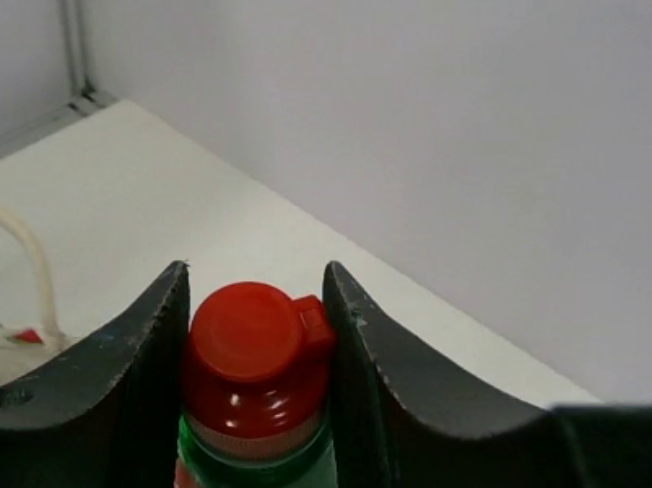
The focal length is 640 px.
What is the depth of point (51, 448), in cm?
5.1
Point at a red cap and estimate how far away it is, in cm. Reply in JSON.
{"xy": [257, 360], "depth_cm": 11.1}
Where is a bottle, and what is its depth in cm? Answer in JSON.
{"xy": [257, 485], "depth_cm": 12.5}
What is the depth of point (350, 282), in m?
0.124
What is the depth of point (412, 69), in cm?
57.1
